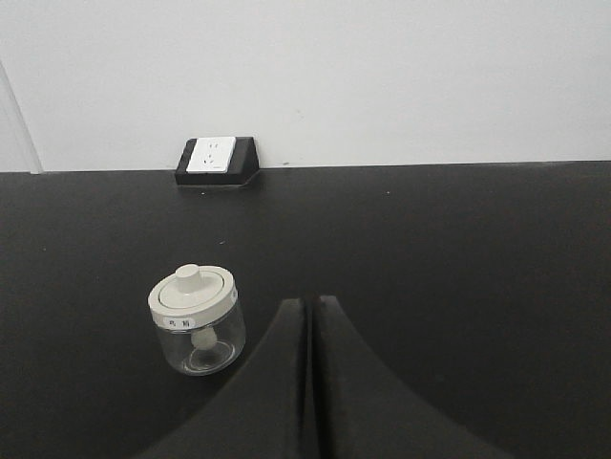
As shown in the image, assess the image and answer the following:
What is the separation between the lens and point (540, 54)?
2.430 feet

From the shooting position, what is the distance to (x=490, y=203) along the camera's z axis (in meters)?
0.705

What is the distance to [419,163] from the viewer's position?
0.876 meters

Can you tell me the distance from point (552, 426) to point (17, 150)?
47.90 inches

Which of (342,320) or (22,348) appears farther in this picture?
(22,348)

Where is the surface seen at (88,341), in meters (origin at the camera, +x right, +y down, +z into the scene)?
(-0.241, 0.143, 0.531)

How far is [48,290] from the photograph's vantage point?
0.646m

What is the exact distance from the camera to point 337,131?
893 mm

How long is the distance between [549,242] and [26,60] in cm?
105.9

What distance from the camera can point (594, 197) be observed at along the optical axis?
0.680m

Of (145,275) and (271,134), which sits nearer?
(145,275)

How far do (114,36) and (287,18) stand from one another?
1.183ft

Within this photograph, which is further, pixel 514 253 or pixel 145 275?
pixel 145 275

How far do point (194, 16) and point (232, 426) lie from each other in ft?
2.981

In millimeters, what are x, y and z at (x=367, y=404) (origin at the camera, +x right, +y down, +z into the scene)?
(9, 29, 71)

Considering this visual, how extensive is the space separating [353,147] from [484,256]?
0.386 metres

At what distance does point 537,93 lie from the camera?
30.25 inches

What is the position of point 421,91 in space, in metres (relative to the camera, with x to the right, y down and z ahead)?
(0.203, -0.212, 0.816)

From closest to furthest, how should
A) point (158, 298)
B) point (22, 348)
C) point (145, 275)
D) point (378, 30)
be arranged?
1. point (158, 298)
2. point (22, 348)
3. point (145, 275)
4. point (378, 30)

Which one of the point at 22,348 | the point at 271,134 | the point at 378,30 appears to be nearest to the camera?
the point at 22,348

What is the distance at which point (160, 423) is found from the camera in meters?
0.415

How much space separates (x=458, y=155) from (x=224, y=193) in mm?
431

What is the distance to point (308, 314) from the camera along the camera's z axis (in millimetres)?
106
